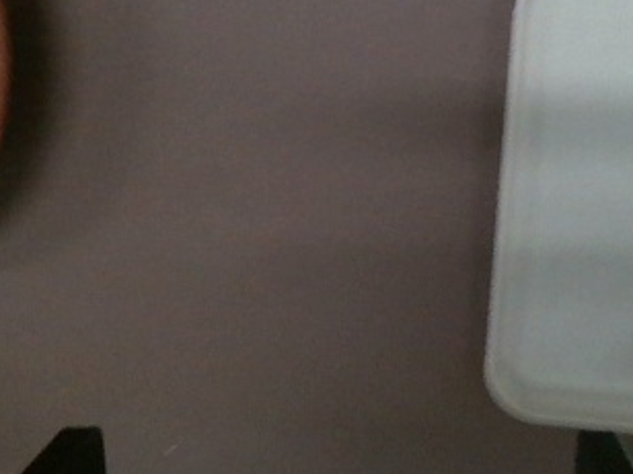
Q1. How far does the camera sit from the spot at pixel (368,376) (cm)? Just the number.
A1. 49.2

Q2. the depth at the tray near (566,195) (cm)? Just the number.
A2. 42.1

Q3. Quick sanity check: the spot at pixel (190,294) more than 30 centimeters out from the camera? Yes or no?
A3. Yes

Q4. If you stretched a string from the spot at pixel (434,187) straight to the spot at pixel (368,376), how long would it be (cm)? Just the number.
A4. 12.8

Q5. Which sits further from the lens, the spot at pixel (512,29) or the spot at pixel (541,462)?
A5. spot at pixel (541,462)

Q6. What's the camera depth reading for the spot at pixel (44,89) (cm)? Just the number.
A6. 47.5

